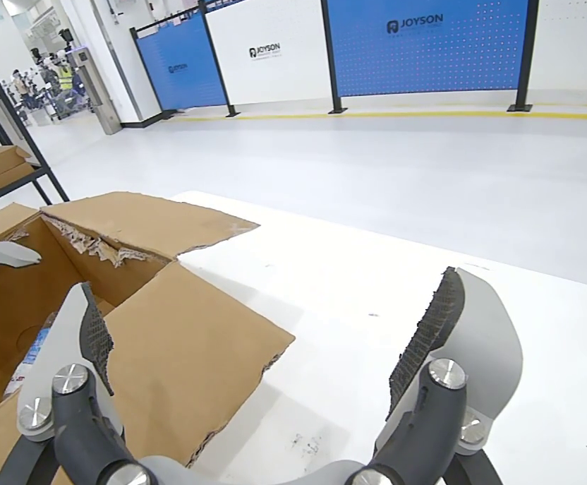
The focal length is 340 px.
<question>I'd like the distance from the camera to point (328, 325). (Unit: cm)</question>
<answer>I'd estimate 39.8 centimeters.</answer>
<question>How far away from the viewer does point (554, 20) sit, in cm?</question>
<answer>Approximately 201.3 centimeters.</answer>
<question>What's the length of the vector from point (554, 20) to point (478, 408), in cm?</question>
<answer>My estimate is 274.2 centimeters.</answer>
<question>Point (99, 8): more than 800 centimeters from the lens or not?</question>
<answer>no</answer>
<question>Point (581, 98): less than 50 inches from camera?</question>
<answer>no</answer>
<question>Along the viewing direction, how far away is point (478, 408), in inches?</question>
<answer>Around 3.1 inches.</answer>
